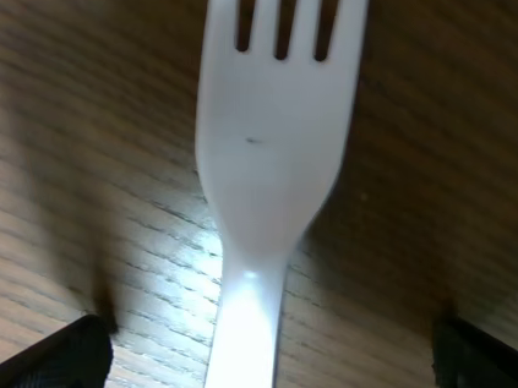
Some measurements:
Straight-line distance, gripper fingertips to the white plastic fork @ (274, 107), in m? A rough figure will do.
0.06 m
